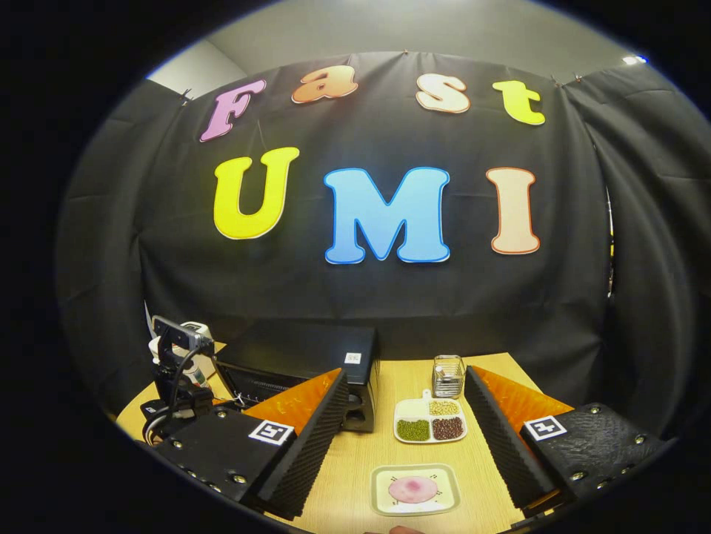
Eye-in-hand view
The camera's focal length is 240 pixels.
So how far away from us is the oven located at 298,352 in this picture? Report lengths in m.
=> 0.449
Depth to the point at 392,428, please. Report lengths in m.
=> 0.402
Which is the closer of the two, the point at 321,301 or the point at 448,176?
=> point at 448,176
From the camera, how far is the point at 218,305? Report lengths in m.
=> 0.717
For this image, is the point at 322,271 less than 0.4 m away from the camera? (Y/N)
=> N
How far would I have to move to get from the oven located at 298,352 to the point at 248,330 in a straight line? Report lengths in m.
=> 0.188
